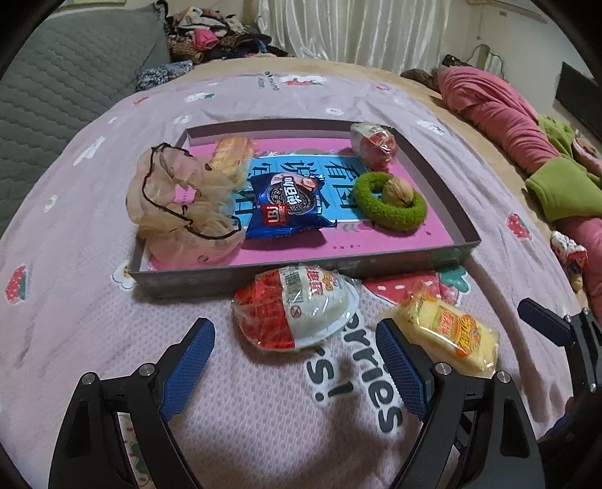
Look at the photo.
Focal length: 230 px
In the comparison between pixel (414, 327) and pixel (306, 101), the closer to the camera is pixel (414, 327).
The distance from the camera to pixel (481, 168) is 13 in.
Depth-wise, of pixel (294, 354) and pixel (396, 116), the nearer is pixel (294, 354).
